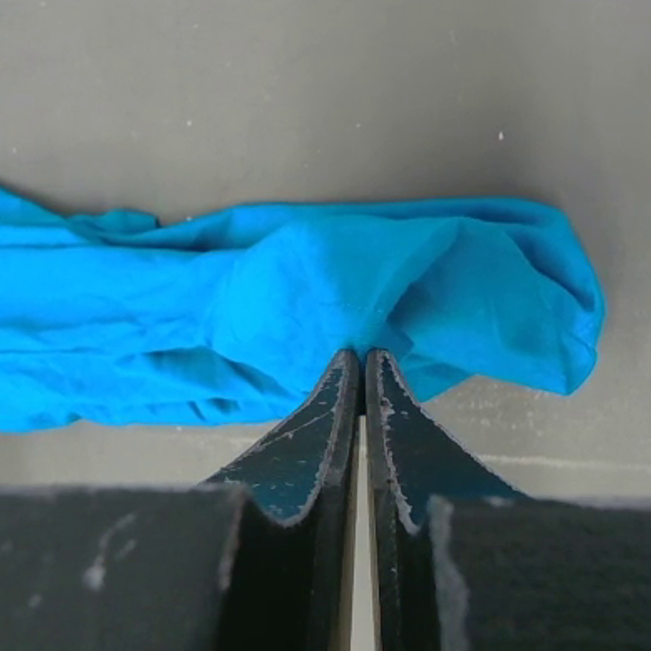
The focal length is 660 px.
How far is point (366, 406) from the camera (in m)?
0.11
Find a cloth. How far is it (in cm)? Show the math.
Location: (7, 314)
Edges: (215, 422), (227, 209)
Apparent size = √((227 − 215)² + (422 − 209)²) = 213 px
Real size ≈ 10.6 cm
Depth = focal length × real size ÷ apparent size = 660 × 10.6 ÷ 213 = 32.8 cm
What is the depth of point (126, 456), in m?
0.38
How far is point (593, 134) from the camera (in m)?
0.27
